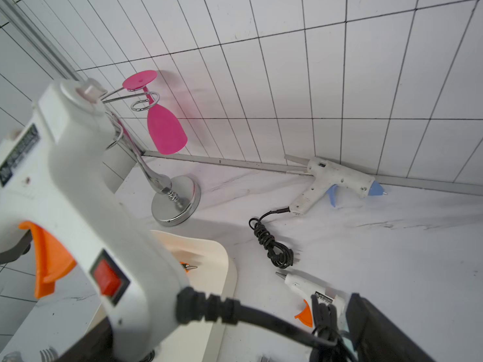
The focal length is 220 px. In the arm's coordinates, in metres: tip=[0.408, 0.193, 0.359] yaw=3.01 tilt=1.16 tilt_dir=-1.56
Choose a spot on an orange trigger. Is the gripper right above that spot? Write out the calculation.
Orange trigger: pixel (305, 316)
Spot straight below the gripper: (310, 355)
Error right in the image: about 0.000 m
Error up in the image: about 0.051 m
Image right, in the arm's axes = (cos(yaw), sin(yaw)) = (cos(3.01), sin(3.01)) = (-0.991, 0.131)
Image up, in the arm's axes = (-sin(yaw), cos(yaw)) = (-0.131, -0.991)
Move = error right * image right + error up * image up = 0.000 * (-0.991, 0.131) + 0.051 * (-0.131, -0.991) = (-0.007, -0.051) m
Goal = tip + move = (0.408, 0.193) + (-0.007, -0.051) = (0.401, 0.142) m
Length of the move = sqrt((-0.007)^2 + (-0.051)^2) = 0.051 m
Lined up (within 0.02 m)? 0.051 >= 0.02, so no
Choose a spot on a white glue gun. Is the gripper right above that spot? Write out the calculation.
White glue gun: pixel (331, 174)
Spot straight below the gripper: (310, 355)
Error right in the image: about 0.096 m
Error up in the image: about 0.298 m
Image right, in the arm's axes = (cos(yaw), sin(yaw)) = (cos(3.01), sin(3.01)) = (-0.991, 0.131)
Image up, in the arm's axes = (-sin(yaw), cos(yaw)) = (-0.131, -0.991)
Move = error right * image right + error up * image up = 0.096 * (-0.991, 0.131) + 0.298 * (-0.131, -0.991) = (-0.134, -0.283) m
Goal = tip + move = (0.408, 0.193) + (-0.134, -0.283) = (0.274, -0.090) m
Length of the move = sqrt((-0.134)^2 + (-0.283)^2) = 0.313 m
Lined up (within 0.02 m)? 0.313 >= 0.02, so no
